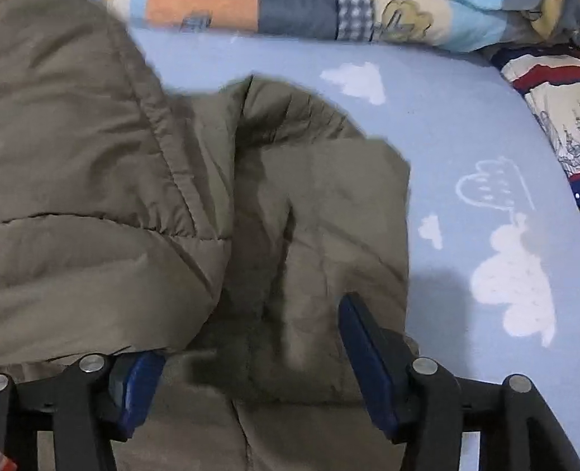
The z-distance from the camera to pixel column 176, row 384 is 167 millimeters.
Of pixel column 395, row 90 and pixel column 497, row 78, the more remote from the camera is pixel column 497, row 78.
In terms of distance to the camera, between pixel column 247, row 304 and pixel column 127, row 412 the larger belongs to pixel column 247, row 304.
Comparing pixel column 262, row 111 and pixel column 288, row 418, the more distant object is pixel column 262, row 111.
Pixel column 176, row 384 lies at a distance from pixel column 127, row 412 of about 111 millimeters.
